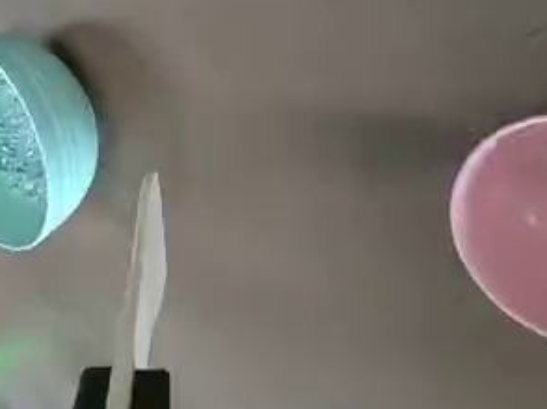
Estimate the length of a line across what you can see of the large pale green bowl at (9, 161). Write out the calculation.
True span ≈ 19.4 cm
Opposite edges: (9, 36), (9, 250)
Span in the image = 250 − 36 = 214 px
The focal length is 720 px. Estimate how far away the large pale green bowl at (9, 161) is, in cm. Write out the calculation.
Distance from the camera = focal length × true span / span in the image = 720 × 19.4 / 214 = 65.3 cm
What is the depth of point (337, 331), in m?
0.538
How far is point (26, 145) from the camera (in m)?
0.686
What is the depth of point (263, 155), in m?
0.533
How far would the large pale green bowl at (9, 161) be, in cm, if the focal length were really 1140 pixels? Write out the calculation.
Distance from the camera = focal length × true span / span in the image = 1140 × 19.4 / 214 = 103.3 cm
